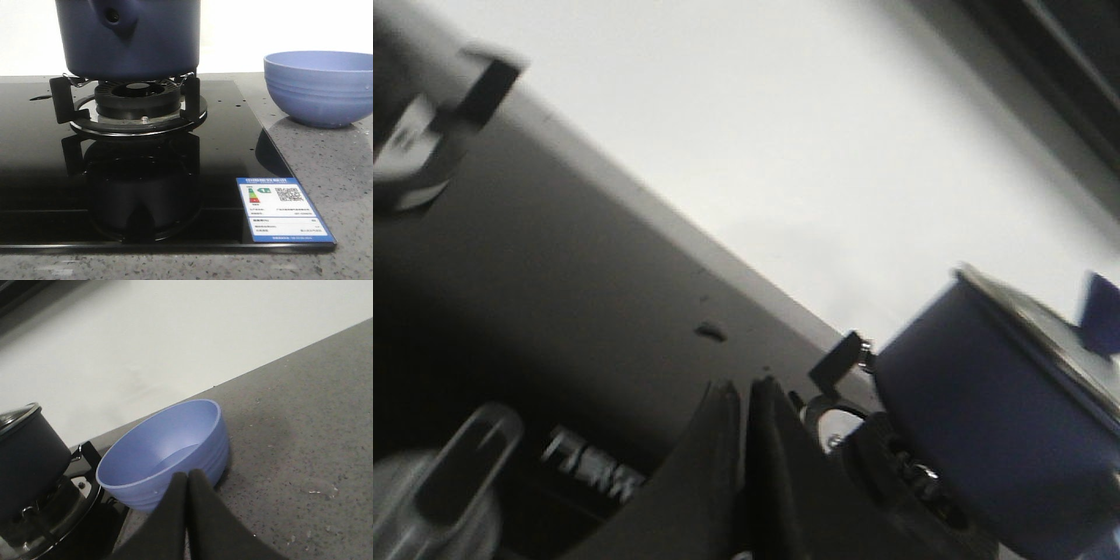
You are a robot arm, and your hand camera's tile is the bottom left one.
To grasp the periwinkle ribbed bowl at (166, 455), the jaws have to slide left.
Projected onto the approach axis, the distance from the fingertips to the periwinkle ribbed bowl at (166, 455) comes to 23.1 centimeters.
